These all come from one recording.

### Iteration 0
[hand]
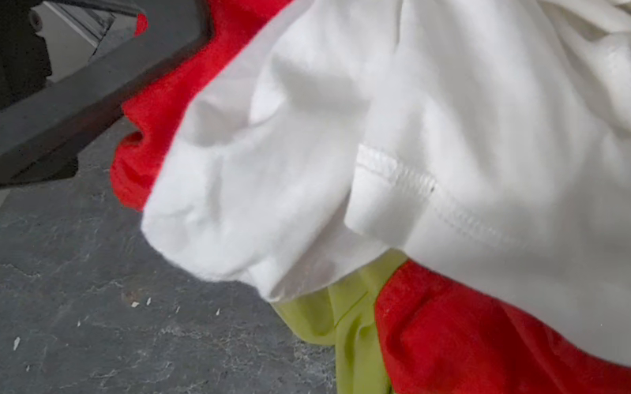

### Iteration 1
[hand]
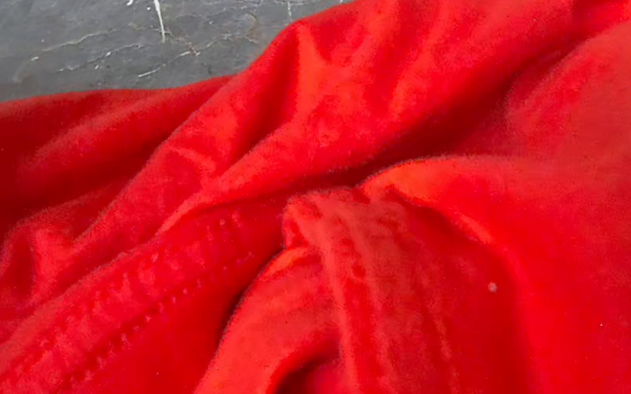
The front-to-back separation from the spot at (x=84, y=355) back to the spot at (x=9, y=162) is 1.4 inches.
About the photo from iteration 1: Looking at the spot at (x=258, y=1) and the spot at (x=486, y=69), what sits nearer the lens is the spot at (x=486, y=69).
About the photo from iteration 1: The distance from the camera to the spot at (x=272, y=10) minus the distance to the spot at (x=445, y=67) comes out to 7.2 inches.
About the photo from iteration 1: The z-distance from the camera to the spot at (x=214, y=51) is 11.8 inches.
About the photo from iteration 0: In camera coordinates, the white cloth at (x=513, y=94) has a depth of 5.1 inches.
